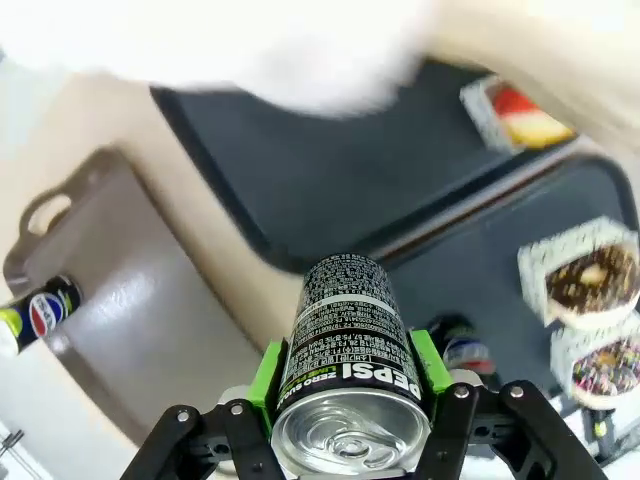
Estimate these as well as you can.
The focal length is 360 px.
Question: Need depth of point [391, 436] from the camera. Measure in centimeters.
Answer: roughly 9.9 centimeters

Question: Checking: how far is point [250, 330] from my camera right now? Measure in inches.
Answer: roughly 13.8 inches

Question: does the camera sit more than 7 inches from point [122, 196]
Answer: yes

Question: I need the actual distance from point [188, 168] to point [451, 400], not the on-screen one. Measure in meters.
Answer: roughly 0.282 meters

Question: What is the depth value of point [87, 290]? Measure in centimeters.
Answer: roughly 34.8 centimeters

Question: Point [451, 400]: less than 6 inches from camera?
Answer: yes

